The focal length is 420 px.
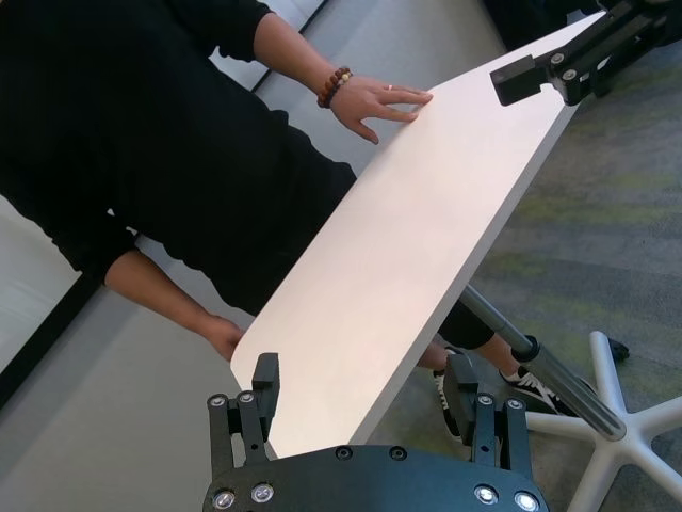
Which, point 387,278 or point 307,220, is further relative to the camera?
point 307,220

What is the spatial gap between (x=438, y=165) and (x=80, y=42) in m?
0.561

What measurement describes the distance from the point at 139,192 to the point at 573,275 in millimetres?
1178

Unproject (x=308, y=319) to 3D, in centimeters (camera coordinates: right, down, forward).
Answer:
(-3.7, 7.8, 55.5)

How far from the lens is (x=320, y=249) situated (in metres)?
0.685

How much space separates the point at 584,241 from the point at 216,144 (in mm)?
1130

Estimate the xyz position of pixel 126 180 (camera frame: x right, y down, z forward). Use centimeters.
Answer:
(-36.2, -13.7, 71.7)

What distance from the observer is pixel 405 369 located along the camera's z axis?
36.5cm

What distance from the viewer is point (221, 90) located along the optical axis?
75.1 centimetres

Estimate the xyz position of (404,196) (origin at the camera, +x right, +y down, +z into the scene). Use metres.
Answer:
(0.093, -0.086, 0.569)

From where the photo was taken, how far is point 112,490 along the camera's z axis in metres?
1.278

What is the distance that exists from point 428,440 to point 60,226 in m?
1.124

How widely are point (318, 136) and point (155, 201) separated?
792 mm

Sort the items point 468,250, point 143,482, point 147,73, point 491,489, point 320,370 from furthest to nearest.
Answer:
point 143,482 > point 147,73 > point 320,370 > point 468,250 > point 491,489

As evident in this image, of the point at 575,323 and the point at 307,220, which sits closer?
the point at 307,220

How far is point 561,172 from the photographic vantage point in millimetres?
1543

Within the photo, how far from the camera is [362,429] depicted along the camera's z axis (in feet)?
1.161

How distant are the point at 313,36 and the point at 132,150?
905 millimetres

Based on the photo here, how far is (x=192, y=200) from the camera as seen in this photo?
747 millimetres

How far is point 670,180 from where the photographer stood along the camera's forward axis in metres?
1.184

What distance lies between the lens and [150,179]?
71.7 cm

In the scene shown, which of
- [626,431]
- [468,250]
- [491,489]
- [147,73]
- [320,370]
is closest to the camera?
[491,489]

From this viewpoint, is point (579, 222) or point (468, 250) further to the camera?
point (579, 222)
